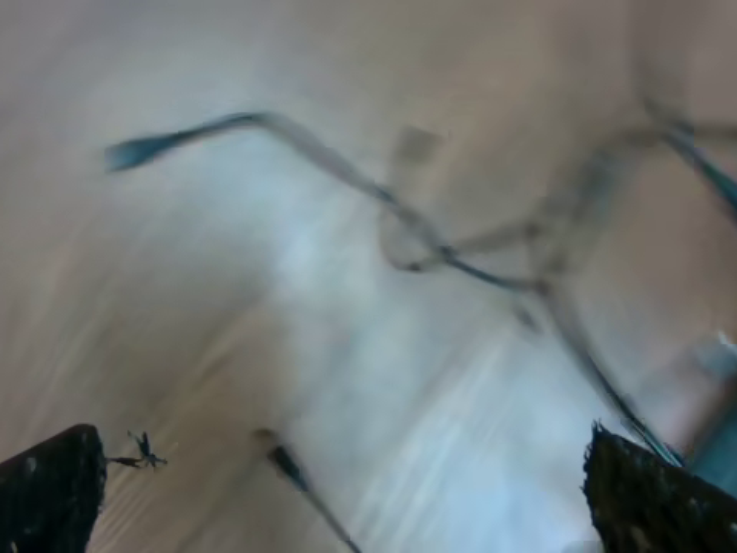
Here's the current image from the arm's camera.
I need the actual distance from the spot at pixel [413, 349] to the spot at pixel [235, 72], not the on-screen one. Use centimetres.
24.4 cm
Looking at this photo, what's the depth of the spot at pixel [235, 72] in centimetres?
35.6 cm
Camera distance of the spot at pixel [335, 386] in centimetres?
37.6 cm
If you measured straight from the spot at pixel [390, 71] to the spot at pixel [633, 363] with a ruler, what would you get in centimetres?
31.8 cm
What distance is the spot at pixel [390, 71] from the camera at in centimetres?
38.2 cm
How far are the spot at pixel [335, 386] and the spot at pixel [608, 96] from each other in centimetres?
33.1 cm
